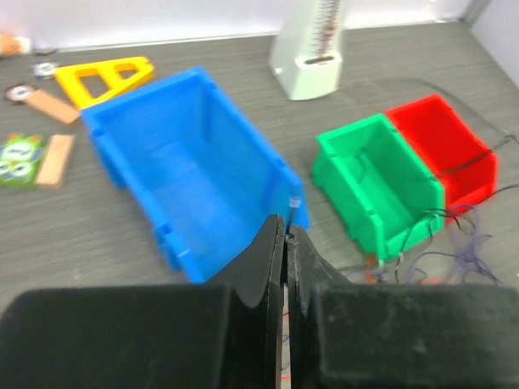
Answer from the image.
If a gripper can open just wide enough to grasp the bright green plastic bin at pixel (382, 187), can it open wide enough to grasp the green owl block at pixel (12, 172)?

yes

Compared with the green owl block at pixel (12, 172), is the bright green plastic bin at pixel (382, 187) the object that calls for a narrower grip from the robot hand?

no

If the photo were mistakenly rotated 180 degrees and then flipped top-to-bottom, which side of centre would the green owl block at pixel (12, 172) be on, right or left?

right

